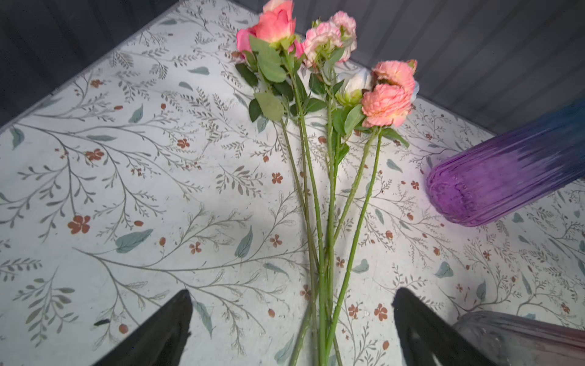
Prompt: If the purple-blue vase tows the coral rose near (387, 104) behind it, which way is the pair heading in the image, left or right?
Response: Right

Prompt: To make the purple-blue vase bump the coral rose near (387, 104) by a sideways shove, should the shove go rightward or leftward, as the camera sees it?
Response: Leftward

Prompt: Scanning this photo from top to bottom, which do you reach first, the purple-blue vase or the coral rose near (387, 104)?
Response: The coral rose

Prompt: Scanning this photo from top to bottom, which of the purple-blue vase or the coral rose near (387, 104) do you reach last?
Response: The purple-blue vase

